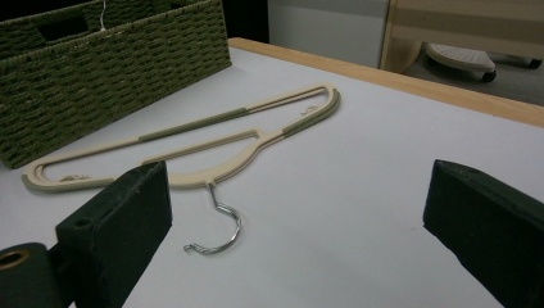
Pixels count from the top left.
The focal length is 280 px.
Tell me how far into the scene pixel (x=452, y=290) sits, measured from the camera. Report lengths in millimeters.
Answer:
I'd estimate 195 millimeters.
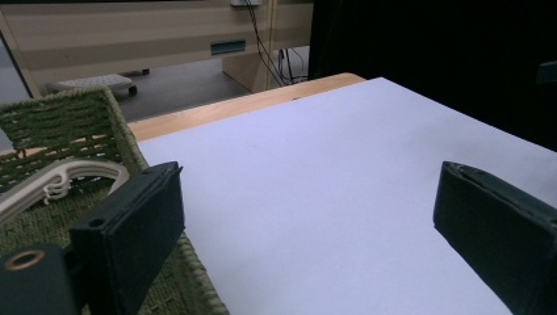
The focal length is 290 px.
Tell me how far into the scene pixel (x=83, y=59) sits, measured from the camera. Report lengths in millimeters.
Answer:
I'd estimate 1198 millimeters.
